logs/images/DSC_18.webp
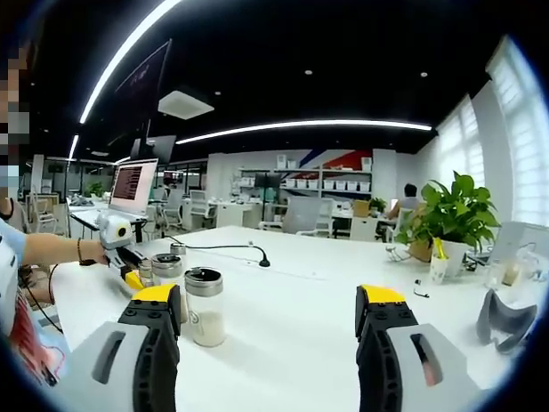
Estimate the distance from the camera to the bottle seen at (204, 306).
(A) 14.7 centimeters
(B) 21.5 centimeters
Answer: B
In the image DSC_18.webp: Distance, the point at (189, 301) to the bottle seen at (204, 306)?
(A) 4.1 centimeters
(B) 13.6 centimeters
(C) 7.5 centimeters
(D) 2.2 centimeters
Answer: D
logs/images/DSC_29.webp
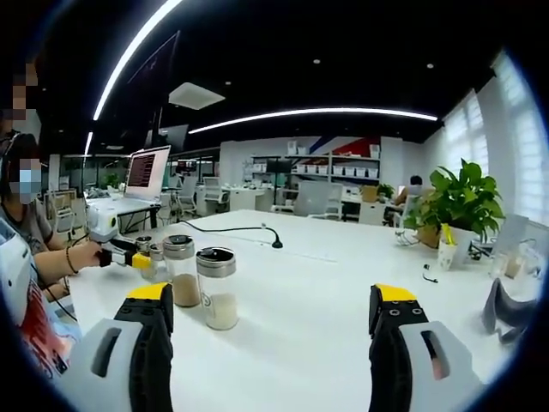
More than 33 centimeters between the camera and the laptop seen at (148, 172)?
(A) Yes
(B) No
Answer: A
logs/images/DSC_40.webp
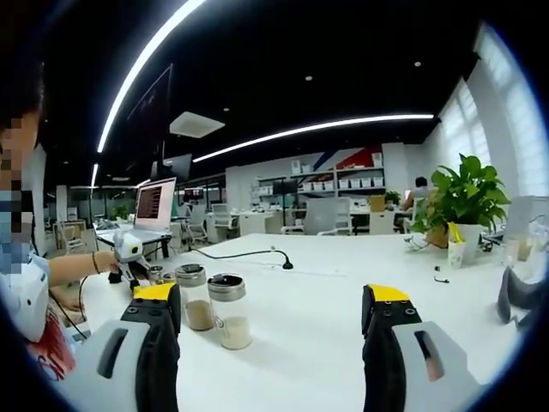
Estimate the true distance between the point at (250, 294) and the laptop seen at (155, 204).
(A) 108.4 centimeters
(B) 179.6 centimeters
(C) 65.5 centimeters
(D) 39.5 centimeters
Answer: C
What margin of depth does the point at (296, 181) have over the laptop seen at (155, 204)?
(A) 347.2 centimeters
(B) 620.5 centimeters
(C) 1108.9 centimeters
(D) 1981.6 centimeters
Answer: A
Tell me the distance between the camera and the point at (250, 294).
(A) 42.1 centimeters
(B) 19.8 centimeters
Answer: A
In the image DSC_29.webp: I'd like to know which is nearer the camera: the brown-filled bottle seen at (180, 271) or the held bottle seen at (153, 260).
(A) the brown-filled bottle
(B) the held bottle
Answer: A
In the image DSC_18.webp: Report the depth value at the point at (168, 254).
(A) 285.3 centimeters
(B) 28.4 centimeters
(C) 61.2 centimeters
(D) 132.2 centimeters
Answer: B
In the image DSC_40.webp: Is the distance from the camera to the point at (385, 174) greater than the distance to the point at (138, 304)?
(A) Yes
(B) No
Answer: A
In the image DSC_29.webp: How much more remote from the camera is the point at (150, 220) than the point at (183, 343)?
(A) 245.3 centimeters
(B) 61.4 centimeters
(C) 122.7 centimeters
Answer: B
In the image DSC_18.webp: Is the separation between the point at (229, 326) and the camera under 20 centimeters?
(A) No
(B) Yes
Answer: A
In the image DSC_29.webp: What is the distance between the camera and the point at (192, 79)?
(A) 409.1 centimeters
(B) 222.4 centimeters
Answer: B
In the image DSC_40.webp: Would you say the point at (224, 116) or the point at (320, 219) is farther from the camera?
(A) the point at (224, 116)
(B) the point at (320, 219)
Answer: A
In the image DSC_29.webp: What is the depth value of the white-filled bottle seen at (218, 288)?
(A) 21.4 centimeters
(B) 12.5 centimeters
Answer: A
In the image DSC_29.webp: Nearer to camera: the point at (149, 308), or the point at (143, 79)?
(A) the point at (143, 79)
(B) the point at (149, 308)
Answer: B
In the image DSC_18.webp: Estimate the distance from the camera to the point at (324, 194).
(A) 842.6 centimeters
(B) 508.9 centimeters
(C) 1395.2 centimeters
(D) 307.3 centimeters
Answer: B
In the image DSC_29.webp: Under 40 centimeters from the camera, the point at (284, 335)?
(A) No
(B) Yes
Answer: B
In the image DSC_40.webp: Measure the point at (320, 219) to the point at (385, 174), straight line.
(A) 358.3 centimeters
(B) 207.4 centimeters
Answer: A
